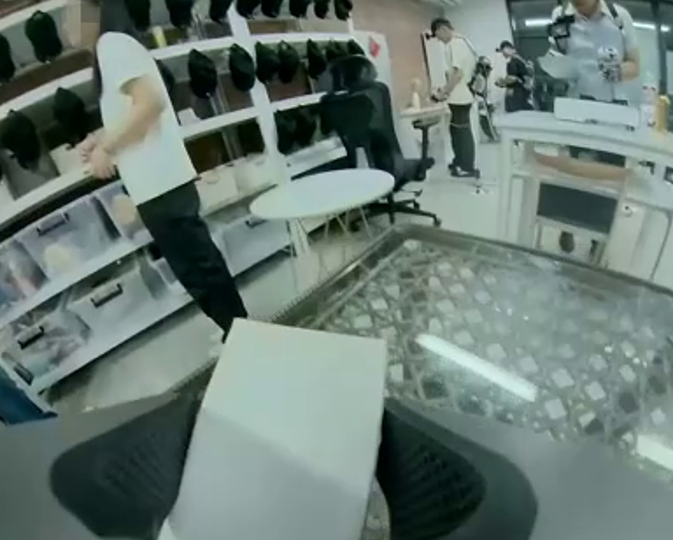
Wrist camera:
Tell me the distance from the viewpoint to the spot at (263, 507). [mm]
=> approximately 67 millimeters
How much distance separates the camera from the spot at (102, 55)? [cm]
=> approximately 45.3 centimeters
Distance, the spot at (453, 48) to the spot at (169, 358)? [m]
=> approximately 3.207 meters
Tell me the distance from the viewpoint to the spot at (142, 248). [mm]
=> approximately 1244 millimeters
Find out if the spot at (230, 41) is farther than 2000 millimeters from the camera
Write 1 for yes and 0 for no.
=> 0
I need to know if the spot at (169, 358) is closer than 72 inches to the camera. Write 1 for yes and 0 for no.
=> 1
